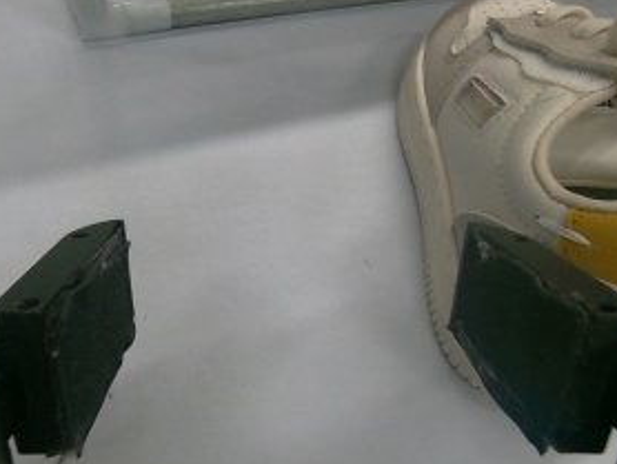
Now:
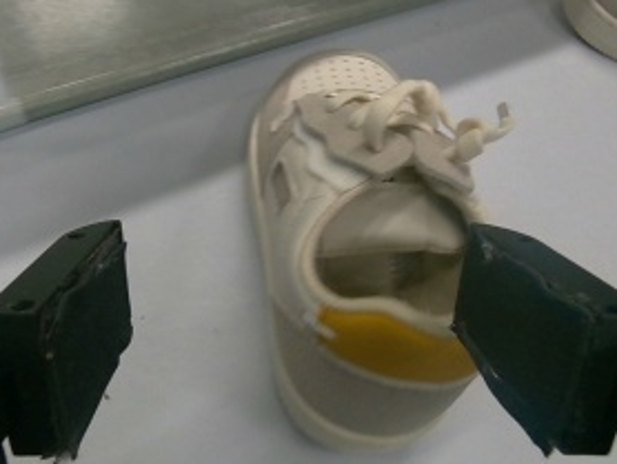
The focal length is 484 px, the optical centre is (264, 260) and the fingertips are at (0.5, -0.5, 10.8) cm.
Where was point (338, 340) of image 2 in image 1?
[589, 249]
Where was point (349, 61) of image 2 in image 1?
out of view
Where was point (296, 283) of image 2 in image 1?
[525, 187]
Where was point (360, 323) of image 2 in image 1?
out of view
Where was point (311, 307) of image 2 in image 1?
[552, 211]
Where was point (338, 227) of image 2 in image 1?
[562, 140]
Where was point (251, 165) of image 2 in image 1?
[414, 95]
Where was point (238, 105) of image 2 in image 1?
[385, 45]
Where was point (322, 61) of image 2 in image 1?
out of view
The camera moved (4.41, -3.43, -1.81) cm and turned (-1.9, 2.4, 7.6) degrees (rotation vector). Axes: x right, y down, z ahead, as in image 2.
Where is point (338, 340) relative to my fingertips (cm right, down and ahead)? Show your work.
Match in image 1: (589, 249)
Lens distortion: small
Corrected for the turn = (589, 249) rotated by (1.9, -2.4, -7.6) degrees = (556, 193)
Disparity in x = 556 - 338 = 218 px
Pixels from centre = 556 - 264 = 292 px
Depth = (focal length * move right - pixels from centre * move ahead) / disparity = (484 * 4.41 - 292 * (-1.81)) / 218 = (2134.44 - (-528.52)) / 218 = 2662.96 / 218 = 12.2 cm
Right of the camera = (x - centre x) * depth / focal length = (338 - 264) * 12.2 / 484 = 1.9 cm
Down from the camera = (y - centre y) * depth / focal length = (340 - 260) * 12.2 / 484 = 2.0 cm
From the fingertips = (right, down, depth) - fingertips = (1.9, 2.0, 12.2) - (0.5, -0.5, 10.8) = (1.4, 2.5, 1.4) cm
Between the fingers? no
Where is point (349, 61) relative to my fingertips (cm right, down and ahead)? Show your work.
Match in image 1: out of view, so can't triangulate
Estimated depth: about 20.0 cm
Right of the camera = (x - centre x) * depth / focal length = (349 - 264) * 20.0 / 484 = 3.5 cm
Down from the camera = (y - centre y) * depth / focal length = (61 - 260) * 20.0 / 484 = -8.2 cm
From the fingertips = (right, down, depth) - fingertips = (3.5, -8.2, 20.0) - (0.5, -0.5, 10.8) = (3.0, -7.7, 9.2) cm
Between the fingers? no
